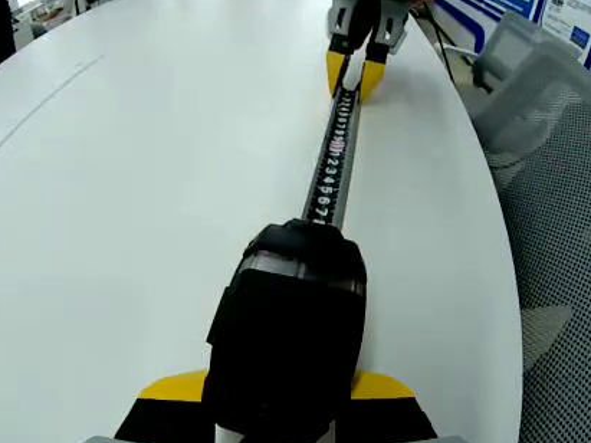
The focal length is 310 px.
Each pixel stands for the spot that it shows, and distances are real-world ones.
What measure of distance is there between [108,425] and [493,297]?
258 mm

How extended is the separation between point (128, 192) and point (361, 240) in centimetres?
17.9

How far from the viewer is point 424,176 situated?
0.808 ft

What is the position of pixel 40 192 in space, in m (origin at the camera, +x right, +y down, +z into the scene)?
(-0.234, -0.030, 0.207)

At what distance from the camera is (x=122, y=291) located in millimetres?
164

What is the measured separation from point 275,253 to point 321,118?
23.2 cm

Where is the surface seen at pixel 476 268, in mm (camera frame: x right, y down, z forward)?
(133, 33, 193)

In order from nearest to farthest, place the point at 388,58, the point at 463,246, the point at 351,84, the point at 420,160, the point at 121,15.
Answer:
the point at 463,246 → the point at 420,160 → the point at 351,84 → the point at 388,58 → the point at 121,15

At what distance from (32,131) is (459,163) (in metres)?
0.498

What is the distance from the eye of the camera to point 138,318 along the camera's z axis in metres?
0.155

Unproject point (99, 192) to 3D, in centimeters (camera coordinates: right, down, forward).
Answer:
(-15.9, -2.5, 21.1)

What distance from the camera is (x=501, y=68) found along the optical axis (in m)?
1.159

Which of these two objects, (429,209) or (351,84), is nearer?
(429,209)

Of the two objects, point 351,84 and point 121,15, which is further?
point 121,15

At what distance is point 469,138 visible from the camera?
11.54 inches

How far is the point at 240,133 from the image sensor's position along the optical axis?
0.863ft

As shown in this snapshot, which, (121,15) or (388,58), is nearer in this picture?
(388,58)

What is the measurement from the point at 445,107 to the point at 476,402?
32.7 cm

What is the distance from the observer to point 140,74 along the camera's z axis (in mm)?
341

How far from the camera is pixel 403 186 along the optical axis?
0.236 metres

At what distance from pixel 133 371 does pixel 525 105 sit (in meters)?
0.438

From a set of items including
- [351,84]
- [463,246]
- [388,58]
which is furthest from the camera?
[388,58]

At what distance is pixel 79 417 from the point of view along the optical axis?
0.112 meters
